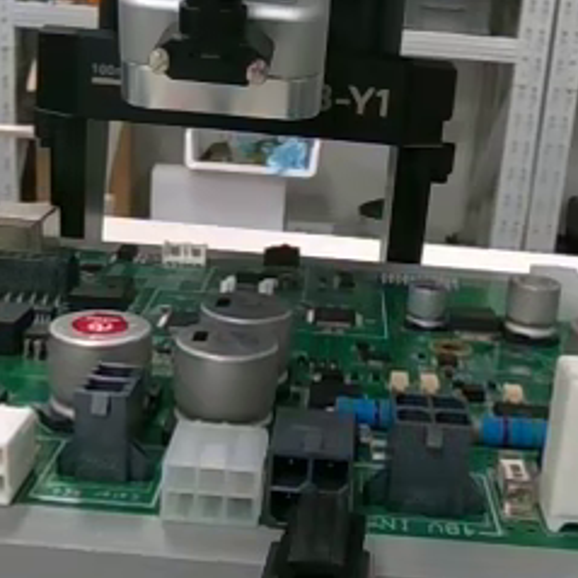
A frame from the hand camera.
Query: How far would I have to move to get from the small white connector at 201,472 to the green circuit board at 356,332 in a straight line in inches?
Result: 4
Query: Would you say the small white connector at 201,472 is wider than 1 in? True or false?
Result: False
